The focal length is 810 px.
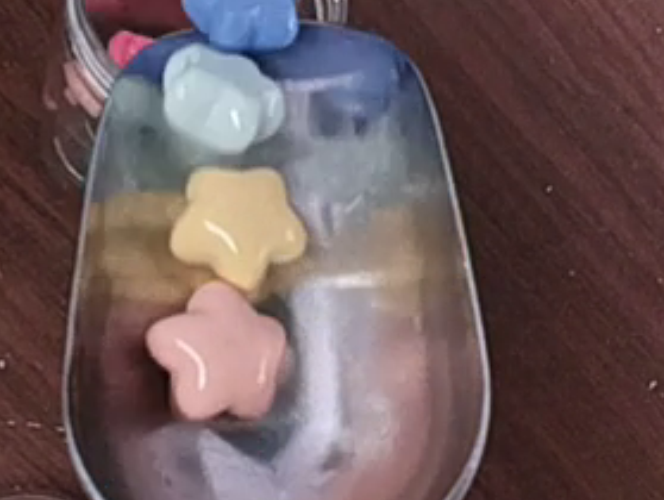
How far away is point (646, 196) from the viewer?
366mm

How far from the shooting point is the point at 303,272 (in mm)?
121

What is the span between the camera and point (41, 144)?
26.1cm

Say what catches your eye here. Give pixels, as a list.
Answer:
- clear scoop (279,322)

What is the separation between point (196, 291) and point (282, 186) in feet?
0.07

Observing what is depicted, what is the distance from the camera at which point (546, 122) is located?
0.35m

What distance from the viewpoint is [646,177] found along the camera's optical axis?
36.8 cm

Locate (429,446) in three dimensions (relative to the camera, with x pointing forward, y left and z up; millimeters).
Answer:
(105, -13, -26)

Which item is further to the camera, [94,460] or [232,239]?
[232,239]

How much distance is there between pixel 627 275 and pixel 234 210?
0.28 metres

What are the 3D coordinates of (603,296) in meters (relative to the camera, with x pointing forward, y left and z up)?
(0.349, -0.122, -0.022)

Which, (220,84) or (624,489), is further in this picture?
(624,489)

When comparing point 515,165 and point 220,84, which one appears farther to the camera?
point 515,165

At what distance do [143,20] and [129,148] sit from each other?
6.5cm

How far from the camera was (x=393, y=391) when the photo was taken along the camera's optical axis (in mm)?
111

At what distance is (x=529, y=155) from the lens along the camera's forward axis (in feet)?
1.12

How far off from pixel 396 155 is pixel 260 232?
0.086ft

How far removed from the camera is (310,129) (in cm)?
13.5
